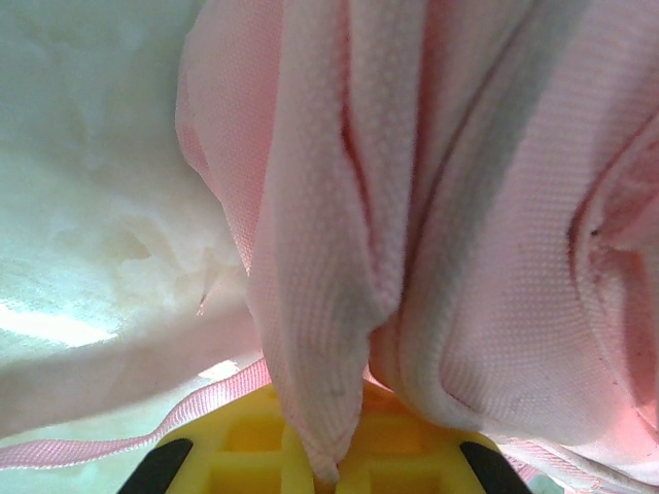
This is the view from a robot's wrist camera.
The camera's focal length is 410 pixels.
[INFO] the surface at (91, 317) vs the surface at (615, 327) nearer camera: the surface at (615, 327)
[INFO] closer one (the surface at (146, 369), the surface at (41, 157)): the surface at (41, 157)
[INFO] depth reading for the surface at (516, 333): 6.7cm
